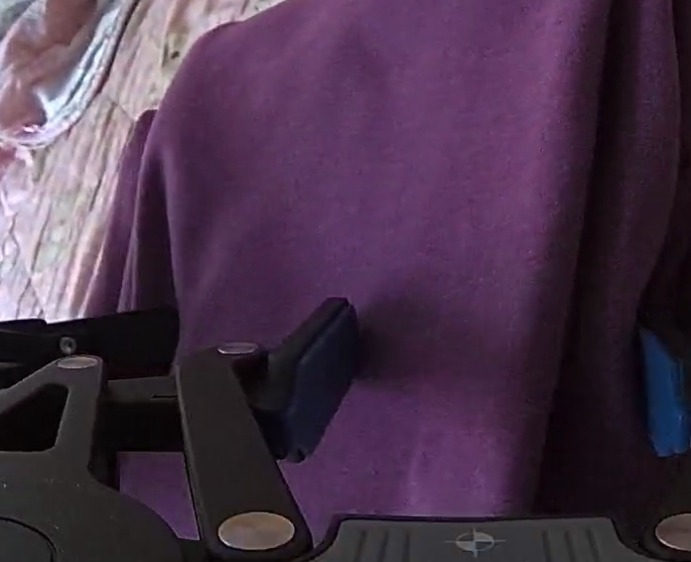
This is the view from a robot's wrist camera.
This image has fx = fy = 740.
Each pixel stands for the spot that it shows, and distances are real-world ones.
How far are pixel (x=595, y=243) and pixel (x=82, y=506) from each other?
0.102 meters
How far are pixel (x=549, y=220) and pixel (x=113, y=342) from each other?
0.116 meters
How far are pixel (x=462, y=530) and pixel (x=102, y=155) from each other?
0.424 meters
what is distance of pixel (x=64, y=347) to the camera
0.200 meters
Camera-to-pixel (x=102, y=155) range?
0.444 meters
Which is closer to the camera if you compare pixel (x=462, y=530) and pixel (x=595, y=243)?
pixel (x=462, y=530)
